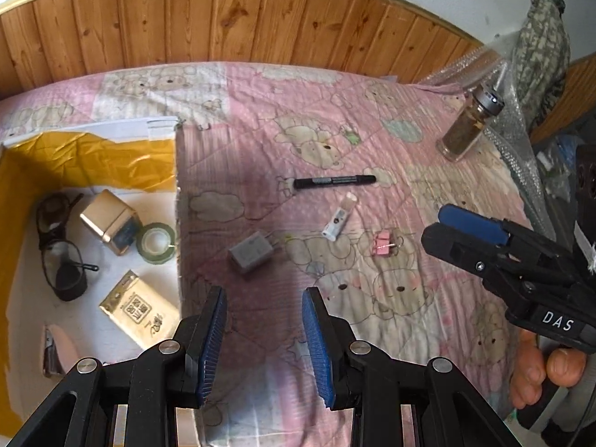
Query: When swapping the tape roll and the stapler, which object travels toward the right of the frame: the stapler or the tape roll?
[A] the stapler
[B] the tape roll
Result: [A]
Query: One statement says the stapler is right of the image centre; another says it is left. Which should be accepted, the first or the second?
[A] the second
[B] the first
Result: [A]
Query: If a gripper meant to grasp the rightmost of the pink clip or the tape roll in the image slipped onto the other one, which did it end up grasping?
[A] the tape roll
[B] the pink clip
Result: [A]
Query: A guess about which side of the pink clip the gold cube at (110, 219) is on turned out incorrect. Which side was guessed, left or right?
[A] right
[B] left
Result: [A]
